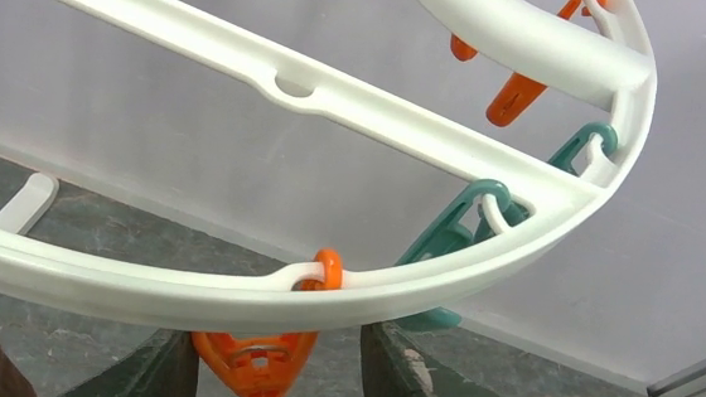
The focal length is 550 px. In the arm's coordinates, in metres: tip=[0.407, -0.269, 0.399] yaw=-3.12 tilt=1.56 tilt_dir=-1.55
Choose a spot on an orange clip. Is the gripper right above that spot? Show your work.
Orange clip: pixel (256, 364)
Going straight down, the gripper lands: below the picture
Offset right in the picture ≈ -0.010 m
Offset up in the picture ≈ -0.021 m (measured in the arm's xy plane; from this camera angle, the point appears above the landing spot)
Picture right, in the arm's axes = (cos(yaw), sin(yaw)) = (cos(-3.12), sin(-3.12)) = (-1.000, -0.022)
Picture up, in the arm's axes = (-sin(yaw), cos(yaw)) = (0.022, -1.000)
Move = offset right × picture right + offset up × picture up = -0.010 × (-1.000, -0.022) + (-0.021) × (0.022, -1.000) = (0.010, 0.021) m
New position = tip + move = (0.407, -0.269) + (0.010, 0.021) = (0.417, -0.248) m
Distance to move = √(0.010² + 0.021²) = 0.023 m
Lined up (within 0.02 m)? 0.023 ≥ 0.02, so no
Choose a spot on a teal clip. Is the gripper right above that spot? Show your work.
Teal clip: pixel (445, 236)
Going straight down, the gripper lands: below the picture
Offset right in the picture ≈ 0.034 m
Offset up in the picture ≈ 0.013 m
Picture right, in the arm's axes = (cos(yaw), sin(yaw)) = (cos(-3.12), sin(-3.12)) = (-1.000, -0.022)
Picture up, in the arm's axes = (-sin(yaw), cos(yaw)) = (0.022, -1.000)
Move = offset right × picture right + offset up × picture up = 0.034 × (-1.000, -0.022) + 0.013 × (0.022, -1.000) = (-0.034, -0.014) m
New position = tip + move = (0.407, -0.269) + (-0.034, -0.014) = (0.373, -0.283) m
Distance to move = √((-0.034)² + (-0.014)²) = 0.037 m
Lined up (within 0.02 m)? 0.037 ≥ 0.02, so no
